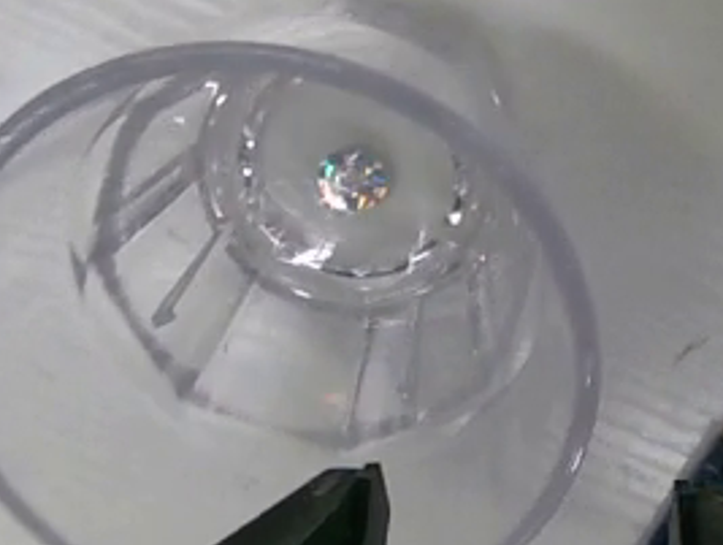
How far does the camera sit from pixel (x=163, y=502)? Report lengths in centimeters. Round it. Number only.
26
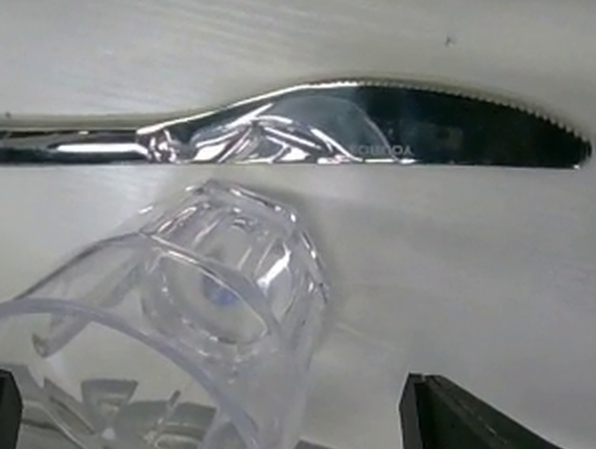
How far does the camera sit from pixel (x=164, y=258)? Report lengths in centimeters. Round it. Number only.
23
